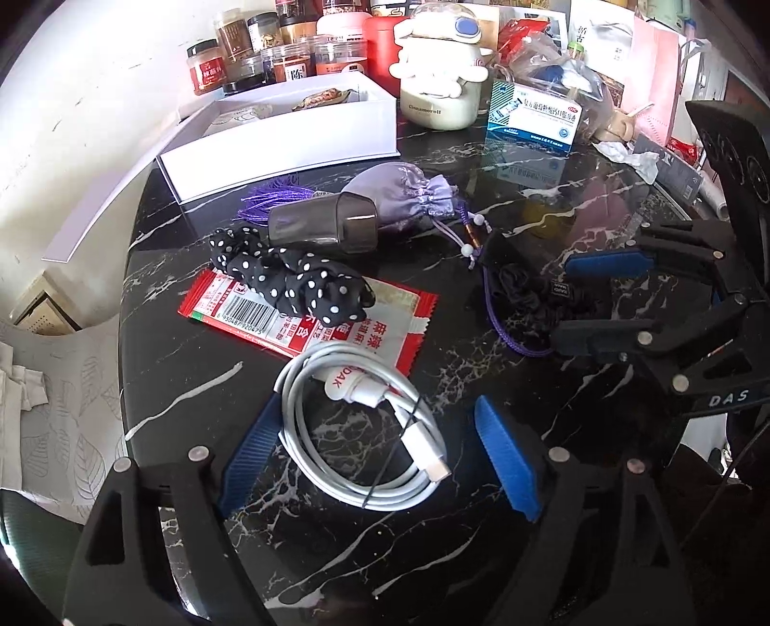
Based on the image, is the black-and-white dotted scrunchie less than 1 cm across? (yes/no) no
depth check: moving the black-and-white dotted scrunchie to the white box near (x=287, y=142), does it go closer to the camera or farther from it? farther
For the black-and-white dotted scrunchie to reach the white box near (x=287, y=142), which vertical direction in the image does it need to move? up
